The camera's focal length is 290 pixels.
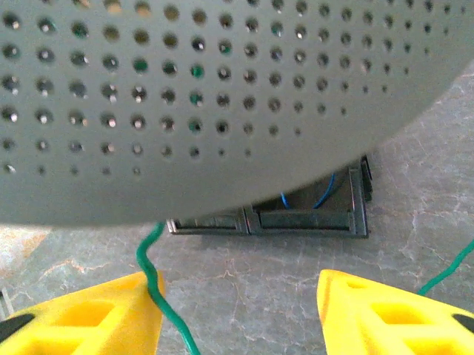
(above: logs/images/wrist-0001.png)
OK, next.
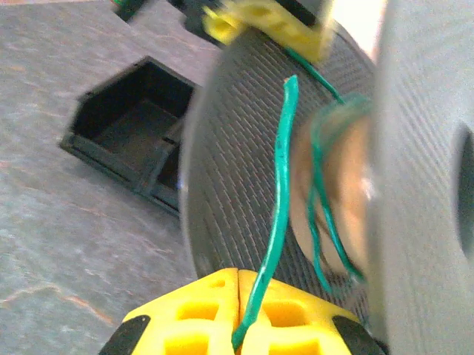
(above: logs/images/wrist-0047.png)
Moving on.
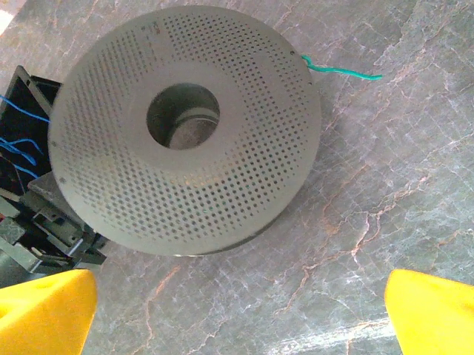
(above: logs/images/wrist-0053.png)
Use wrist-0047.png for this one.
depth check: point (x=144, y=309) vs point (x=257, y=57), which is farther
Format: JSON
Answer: {"value": "point (x=257, y=57)"}
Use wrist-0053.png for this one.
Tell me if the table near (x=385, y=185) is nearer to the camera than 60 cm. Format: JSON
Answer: {"value": true}
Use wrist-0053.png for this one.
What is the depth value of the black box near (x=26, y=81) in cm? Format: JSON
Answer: {"value_cm": 34.9}
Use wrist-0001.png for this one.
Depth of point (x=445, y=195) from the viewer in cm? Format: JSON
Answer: {"value_cm": 27.4}
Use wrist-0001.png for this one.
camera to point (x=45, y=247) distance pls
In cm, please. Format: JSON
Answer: {"value_cm": 56.9}
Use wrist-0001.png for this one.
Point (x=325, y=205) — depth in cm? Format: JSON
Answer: {"value_cm": 32.8}
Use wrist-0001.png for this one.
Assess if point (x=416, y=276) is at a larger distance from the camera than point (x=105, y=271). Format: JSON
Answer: {"value": false}
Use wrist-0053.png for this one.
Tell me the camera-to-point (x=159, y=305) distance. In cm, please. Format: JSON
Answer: {"value_cm": 36.1}
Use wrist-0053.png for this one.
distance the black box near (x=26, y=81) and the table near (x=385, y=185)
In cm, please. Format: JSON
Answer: {"value_cm": 41.7}
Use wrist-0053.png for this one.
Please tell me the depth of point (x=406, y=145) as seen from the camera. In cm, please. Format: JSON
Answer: {"value_cm": 23.9}
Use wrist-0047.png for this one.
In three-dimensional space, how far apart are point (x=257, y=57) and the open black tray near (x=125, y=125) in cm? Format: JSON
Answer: {"value_cm": 36.6}
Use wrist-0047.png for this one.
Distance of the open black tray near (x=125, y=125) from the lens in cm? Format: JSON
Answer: {"value_cm": 44.2}
